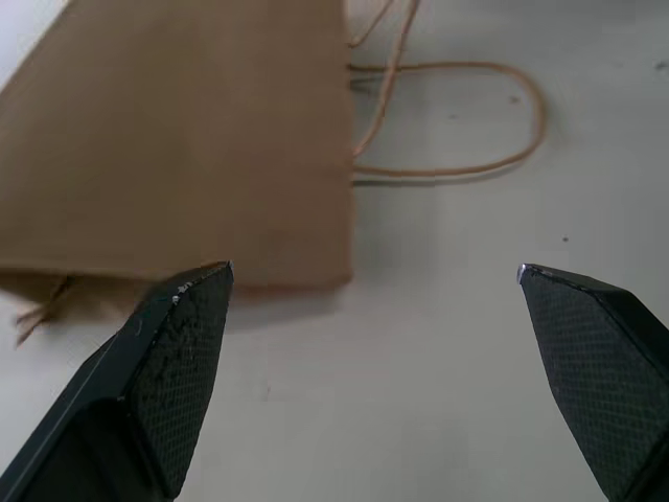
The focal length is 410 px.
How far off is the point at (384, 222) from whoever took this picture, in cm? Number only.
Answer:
17.9
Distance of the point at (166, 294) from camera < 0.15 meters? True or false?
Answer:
true
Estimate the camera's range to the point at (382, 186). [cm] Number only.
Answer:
18.9
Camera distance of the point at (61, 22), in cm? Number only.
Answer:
19.5
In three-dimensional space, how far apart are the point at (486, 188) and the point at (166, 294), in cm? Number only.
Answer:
14.9
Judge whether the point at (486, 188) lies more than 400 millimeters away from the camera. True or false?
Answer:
false
